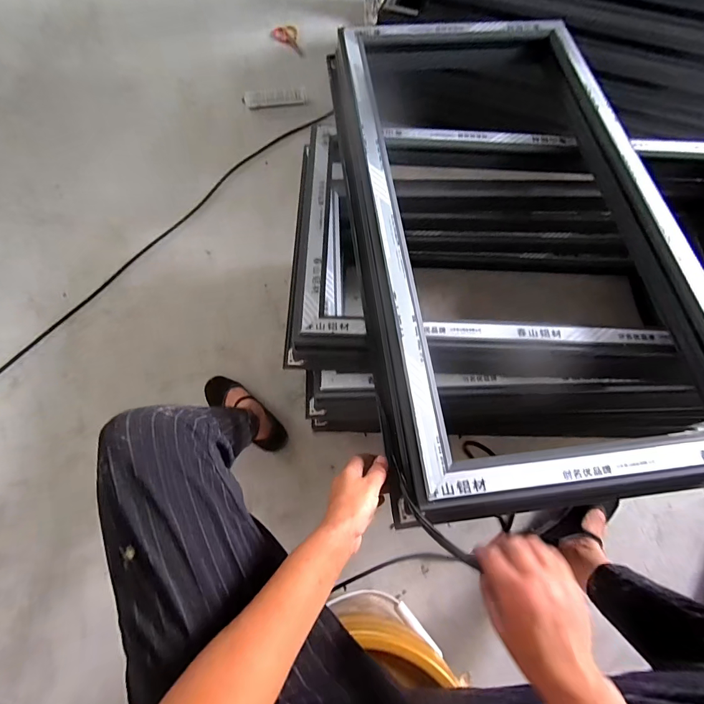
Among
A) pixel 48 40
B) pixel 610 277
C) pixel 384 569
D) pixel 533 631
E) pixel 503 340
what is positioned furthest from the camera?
pixel 48 40

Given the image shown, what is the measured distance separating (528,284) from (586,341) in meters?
0.58

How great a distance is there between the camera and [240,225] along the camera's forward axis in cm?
116.9

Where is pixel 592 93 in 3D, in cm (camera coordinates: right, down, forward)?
(45.1, -48.5, 69.9)

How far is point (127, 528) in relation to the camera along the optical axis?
36.9 centimetres

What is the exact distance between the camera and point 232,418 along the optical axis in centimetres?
58.7

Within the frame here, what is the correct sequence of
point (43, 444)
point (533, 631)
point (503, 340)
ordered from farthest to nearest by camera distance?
point (43, 444) → point (503, 340) → point (533, 631)

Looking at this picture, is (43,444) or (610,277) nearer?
(43,444)

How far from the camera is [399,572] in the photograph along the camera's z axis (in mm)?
808

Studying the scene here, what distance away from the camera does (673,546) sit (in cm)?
84.4

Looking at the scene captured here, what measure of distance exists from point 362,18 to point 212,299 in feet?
4.40

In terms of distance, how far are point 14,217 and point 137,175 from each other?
1.197ft

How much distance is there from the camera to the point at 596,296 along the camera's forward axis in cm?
104.0

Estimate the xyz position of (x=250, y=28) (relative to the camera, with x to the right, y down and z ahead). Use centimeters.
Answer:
(-40.6, -128.7, 148.6)

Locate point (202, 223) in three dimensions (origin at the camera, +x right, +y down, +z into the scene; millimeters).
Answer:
(-464, -396, 1155)

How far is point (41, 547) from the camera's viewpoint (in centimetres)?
80.1

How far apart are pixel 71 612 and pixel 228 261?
2.913ft

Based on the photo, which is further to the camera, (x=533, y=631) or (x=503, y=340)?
(x=503, y=340)

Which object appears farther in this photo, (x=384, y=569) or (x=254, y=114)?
(x=254, y=114)

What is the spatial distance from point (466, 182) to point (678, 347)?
0.55 metres

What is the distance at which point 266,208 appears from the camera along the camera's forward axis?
1203 mm

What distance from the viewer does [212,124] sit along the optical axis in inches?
51.47

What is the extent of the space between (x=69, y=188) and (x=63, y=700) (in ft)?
4.31
